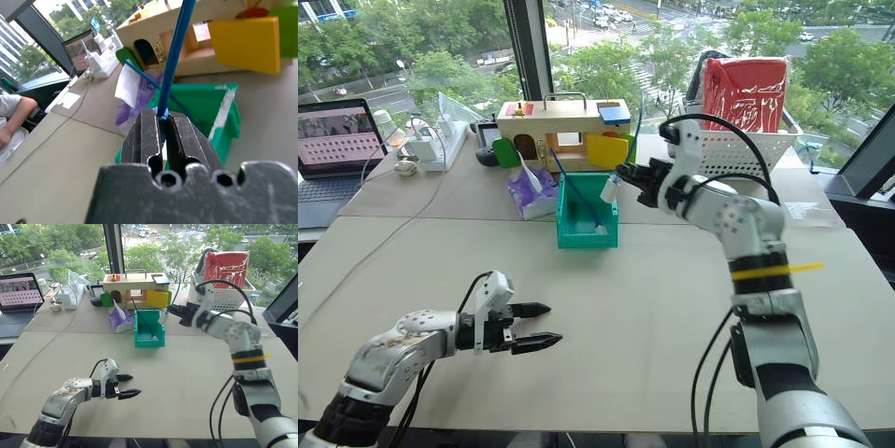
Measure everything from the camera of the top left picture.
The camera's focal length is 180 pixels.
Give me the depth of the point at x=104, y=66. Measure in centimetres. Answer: 61.2 cm
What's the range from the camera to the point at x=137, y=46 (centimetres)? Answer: 39.9 cm
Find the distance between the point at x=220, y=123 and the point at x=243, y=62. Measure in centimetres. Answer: 13.0 cm
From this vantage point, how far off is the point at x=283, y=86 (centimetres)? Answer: 27.2 cm
